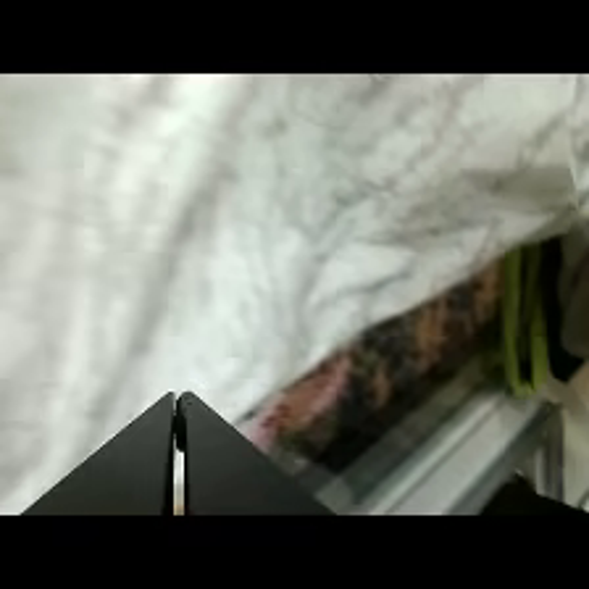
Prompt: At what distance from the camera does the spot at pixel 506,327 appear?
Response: It's roughly 57.7 cm from the lens.

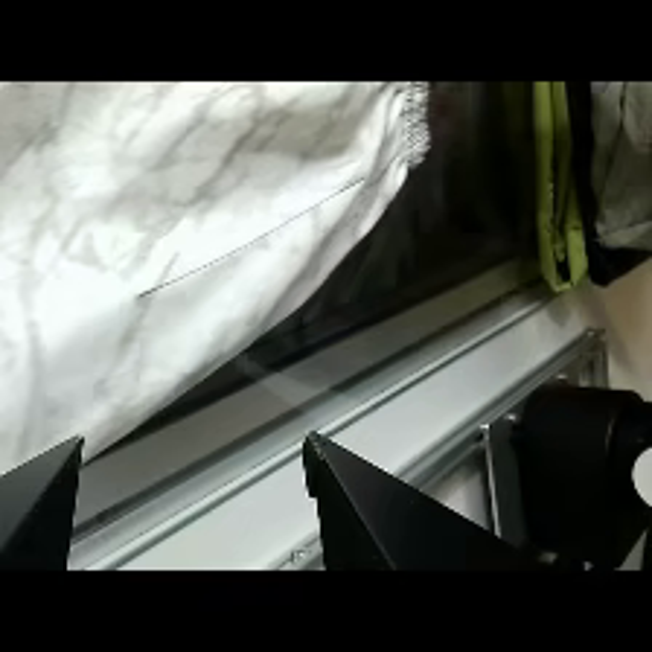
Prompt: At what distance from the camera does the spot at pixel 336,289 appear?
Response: It's roughly 44.2 cm from the lens.

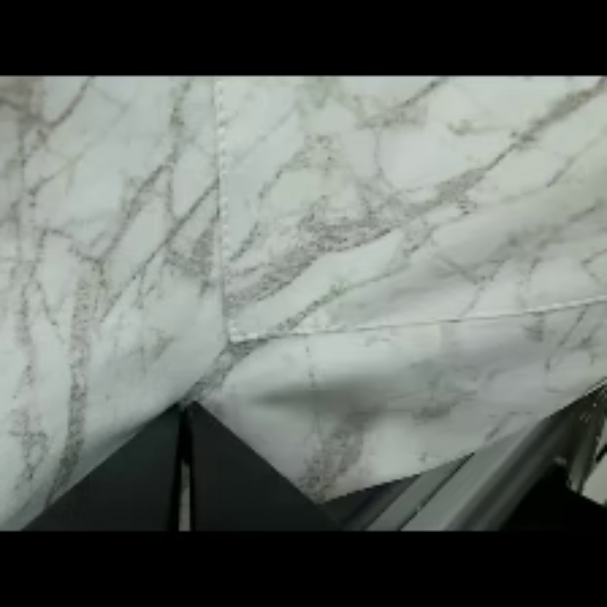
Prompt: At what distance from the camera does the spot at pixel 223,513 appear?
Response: It's roughly 10.4 cm from the lens.

